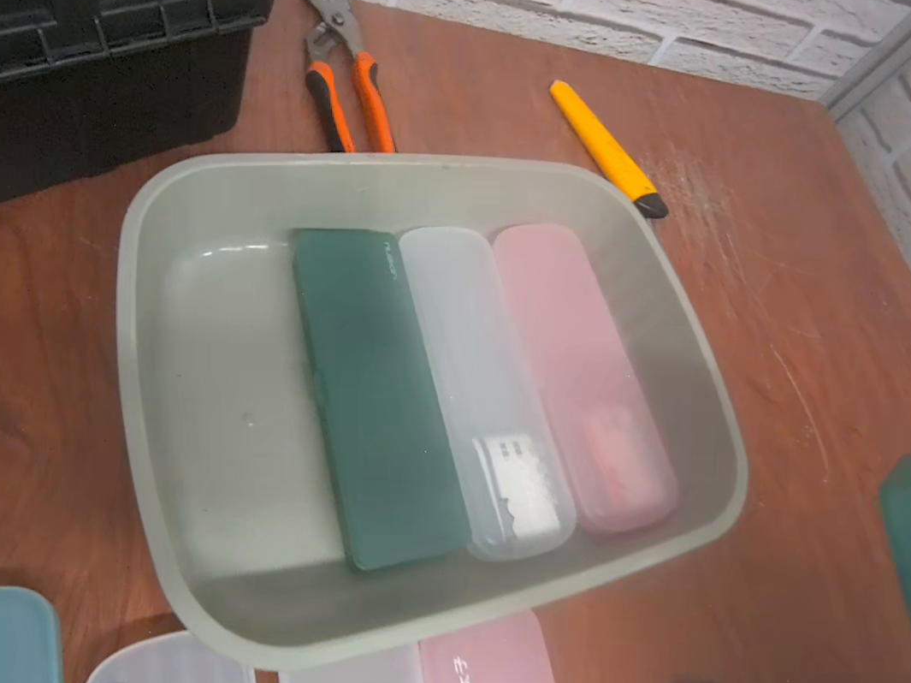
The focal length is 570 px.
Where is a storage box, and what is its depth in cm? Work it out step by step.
Pixel: (226, 454)
Endpoints: (368, 155), (474, 623)
Size in the image = √((474 − 368)² + (623 − 155)²) = 480 px
True size ≈ 26.0 cm
Distance = focal length × true size / size in the image = 570 × 26.0 / 480 = 30.9 cm
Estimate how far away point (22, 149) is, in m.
0.309
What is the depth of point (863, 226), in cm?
62.9
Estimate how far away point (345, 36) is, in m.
0.470
